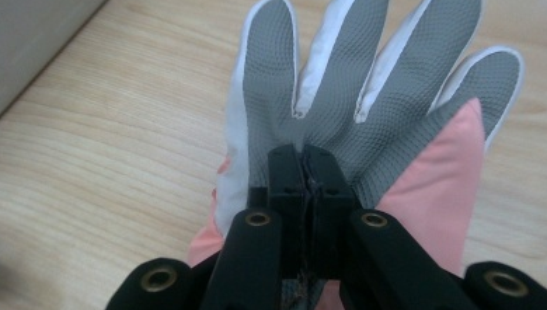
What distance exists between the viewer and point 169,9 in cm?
24.5

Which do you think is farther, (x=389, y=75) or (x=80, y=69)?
(x=80, y=69)

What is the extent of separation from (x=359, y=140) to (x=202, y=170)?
95 mm

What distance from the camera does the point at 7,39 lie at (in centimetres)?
18.9

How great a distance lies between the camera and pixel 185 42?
22.7 centimetres

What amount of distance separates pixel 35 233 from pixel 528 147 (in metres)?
0.286

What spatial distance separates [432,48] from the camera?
12.1cm

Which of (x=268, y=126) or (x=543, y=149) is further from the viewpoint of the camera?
(x=543, y=149)

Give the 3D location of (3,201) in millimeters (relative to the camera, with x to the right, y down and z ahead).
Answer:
(-160, 27, 176)

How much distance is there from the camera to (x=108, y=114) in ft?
0.660

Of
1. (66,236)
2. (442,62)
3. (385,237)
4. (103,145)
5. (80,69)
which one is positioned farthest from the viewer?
(80,69)

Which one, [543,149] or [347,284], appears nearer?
[347,284]

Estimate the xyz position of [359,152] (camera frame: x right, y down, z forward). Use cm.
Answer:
(3.6, -0.1, 13.0)

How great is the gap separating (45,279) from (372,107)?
18.5 cm

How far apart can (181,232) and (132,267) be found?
30 millimetres

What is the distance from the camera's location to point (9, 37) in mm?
189

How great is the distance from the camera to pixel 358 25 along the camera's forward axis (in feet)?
0.422

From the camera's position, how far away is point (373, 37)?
0.430ft

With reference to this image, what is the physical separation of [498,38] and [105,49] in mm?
286

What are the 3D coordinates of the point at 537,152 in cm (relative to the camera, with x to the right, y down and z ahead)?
(15.3, -0.2, 17.8)

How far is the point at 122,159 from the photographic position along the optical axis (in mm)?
186

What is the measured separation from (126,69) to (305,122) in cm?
15.5

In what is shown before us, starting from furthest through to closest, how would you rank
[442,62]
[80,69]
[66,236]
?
[80,69], [66,236], [442,62]
